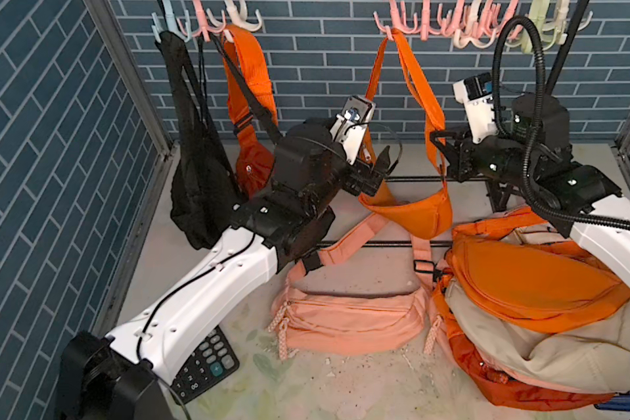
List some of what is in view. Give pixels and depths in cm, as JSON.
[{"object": "black bag", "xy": [205, 190], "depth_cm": 83.4}, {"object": "white hook", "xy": [466, 42], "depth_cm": 73.4}, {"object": "white hook", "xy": [232, 16], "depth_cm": 72.6}]
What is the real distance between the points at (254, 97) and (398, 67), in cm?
23.5
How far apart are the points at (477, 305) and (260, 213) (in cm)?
42.6
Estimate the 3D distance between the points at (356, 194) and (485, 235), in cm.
40.2
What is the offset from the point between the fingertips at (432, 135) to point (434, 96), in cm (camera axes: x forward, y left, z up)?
-2.9, 0.0, 5.6
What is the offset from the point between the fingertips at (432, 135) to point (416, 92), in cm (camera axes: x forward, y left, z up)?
-4.0, 2.8, 6.0
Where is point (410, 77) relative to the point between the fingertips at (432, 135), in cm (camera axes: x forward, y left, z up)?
-4.5, 3.8, 8.1
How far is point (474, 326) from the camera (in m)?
0.78
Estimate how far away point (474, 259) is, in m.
0.88
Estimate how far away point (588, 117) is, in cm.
121.7
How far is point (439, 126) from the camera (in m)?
0.75
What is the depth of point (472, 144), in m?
0.68
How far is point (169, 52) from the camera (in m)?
0.70
